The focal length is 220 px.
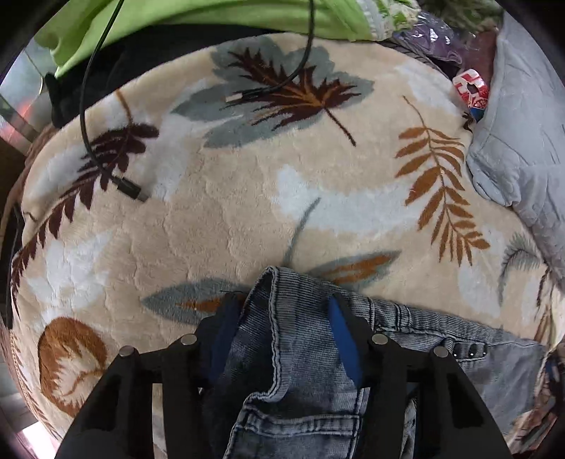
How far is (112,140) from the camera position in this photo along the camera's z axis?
0.374 ft

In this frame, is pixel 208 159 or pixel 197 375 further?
pixel 208 159

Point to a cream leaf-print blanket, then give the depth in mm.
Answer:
[247, 211], 131 mm

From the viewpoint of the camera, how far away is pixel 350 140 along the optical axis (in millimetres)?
147

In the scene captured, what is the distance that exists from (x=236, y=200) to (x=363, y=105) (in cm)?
14.2

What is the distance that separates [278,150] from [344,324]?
11.6 centimetres

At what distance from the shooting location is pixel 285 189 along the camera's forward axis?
0.444 ft

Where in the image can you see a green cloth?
(211, 13)

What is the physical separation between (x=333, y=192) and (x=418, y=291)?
0.310 ft

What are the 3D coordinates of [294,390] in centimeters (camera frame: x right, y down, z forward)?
(0.7, 8.7, 10.7)

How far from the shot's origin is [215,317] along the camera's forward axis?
0.088 m

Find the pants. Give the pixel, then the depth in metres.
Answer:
[300, 357], 0.107 metres

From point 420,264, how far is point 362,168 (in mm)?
82

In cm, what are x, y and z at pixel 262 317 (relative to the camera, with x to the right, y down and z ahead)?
(-1.1, 4.1, 11.5)

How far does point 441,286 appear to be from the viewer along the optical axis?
0.449ft

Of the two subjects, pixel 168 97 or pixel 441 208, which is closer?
pixel 168 97

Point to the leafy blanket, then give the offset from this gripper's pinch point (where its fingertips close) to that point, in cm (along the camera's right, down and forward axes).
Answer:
[226, 219], offset (-3.4, -4.9, -0.2)

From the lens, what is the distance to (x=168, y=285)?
0.117 meters

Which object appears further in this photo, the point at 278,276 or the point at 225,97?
the point at 225,97

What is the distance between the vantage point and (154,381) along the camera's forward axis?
61 millimetres

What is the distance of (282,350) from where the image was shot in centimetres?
10.1
